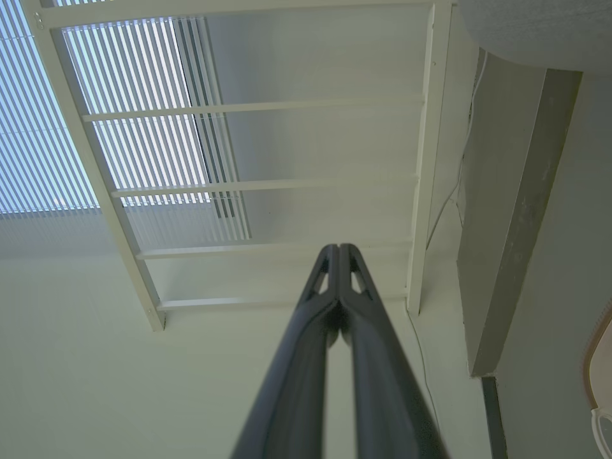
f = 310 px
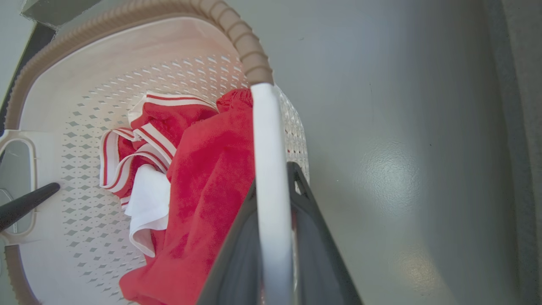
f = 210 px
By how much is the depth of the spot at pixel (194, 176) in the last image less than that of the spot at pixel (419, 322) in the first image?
814 millimeters
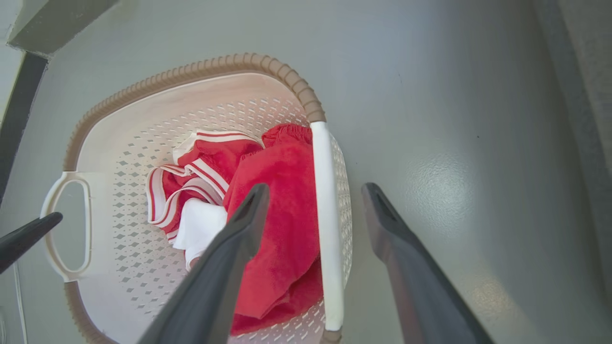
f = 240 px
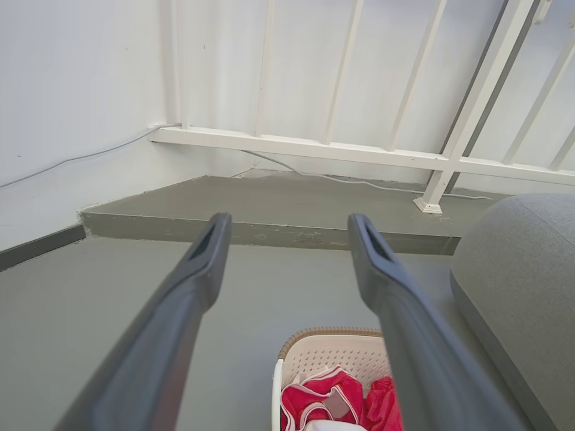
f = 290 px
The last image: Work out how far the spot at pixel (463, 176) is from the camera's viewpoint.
Approx. 1100 millimeters
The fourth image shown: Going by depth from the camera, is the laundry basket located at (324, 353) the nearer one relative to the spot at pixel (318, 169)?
Yes
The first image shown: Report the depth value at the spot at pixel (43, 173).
Approx. 1109 millimeters
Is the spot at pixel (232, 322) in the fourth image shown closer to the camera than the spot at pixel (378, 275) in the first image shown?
Yes
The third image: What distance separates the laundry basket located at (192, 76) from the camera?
Approx. 173 millimeters
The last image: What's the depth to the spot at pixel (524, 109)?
Approx. 912 millimeters
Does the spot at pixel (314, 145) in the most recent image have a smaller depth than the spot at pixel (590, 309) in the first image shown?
No
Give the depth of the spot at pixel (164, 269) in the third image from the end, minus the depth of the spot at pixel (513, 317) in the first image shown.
-663 millimeters
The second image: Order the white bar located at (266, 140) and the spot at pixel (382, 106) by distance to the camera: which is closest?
The white bar located at (266, 140)
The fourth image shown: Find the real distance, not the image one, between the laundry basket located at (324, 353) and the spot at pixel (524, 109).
Approx. 989 millimeters
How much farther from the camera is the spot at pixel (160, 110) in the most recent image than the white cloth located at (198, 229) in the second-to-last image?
458 millimeters
